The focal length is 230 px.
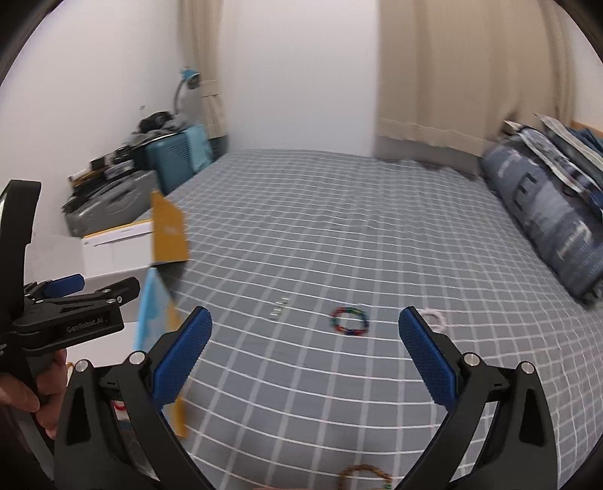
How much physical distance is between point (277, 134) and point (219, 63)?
0.582 m

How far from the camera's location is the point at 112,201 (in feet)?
2.120

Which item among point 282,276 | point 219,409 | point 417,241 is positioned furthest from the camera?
point 417,241

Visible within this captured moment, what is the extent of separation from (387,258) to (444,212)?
0.402m

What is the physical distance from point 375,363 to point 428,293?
206mm

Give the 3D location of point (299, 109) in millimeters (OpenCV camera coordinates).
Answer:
(-41, -700, 1050)

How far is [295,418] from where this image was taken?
9.43 inches

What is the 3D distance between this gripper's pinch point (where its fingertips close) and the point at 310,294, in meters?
0.308

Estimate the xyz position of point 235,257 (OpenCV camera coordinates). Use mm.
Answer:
(-170, 27, 531)

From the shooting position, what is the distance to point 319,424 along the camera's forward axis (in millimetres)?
232

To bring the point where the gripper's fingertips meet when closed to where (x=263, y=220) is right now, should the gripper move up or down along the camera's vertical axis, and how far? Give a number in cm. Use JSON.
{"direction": "up", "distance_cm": 11.3}

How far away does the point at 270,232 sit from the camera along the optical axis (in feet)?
2.071

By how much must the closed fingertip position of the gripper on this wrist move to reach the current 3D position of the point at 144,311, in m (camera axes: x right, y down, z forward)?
(-0.206, 0.046, 0.102)

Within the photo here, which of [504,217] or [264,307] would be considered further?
[504,217]

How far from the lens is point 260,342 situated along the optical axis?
0.339m

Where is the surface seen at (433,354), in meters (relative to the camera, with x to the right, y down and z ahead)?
(0.048, 0.042, 0.072)

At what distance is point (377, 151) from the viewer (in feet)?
3.534

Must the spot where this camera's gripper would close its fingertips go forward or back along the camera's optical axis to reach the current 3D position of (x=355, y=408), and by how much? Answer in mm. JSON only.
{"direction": "forward", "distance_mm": 119}

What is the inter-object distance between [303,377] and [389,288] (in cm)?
25.2

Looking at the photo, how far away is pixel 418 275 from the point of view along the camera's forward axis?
0.474 m

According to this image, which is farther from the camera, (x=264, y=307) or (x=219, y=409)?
(x=264, y=307)

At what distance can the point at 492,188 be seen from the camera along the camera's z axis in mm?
842

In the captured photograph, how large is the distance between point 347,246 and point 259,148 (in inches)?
36.62

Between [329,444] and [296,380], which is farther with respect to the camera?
[296,380]

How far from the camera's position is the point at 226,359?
1.007 feet

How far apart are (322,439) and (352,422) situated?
45 mm

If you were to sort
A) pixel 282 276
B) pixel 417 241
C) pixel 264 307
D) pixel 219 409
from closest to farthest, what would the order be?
pixel 219 409, pixel 264 307, pixel 282 276, pixel 417 241
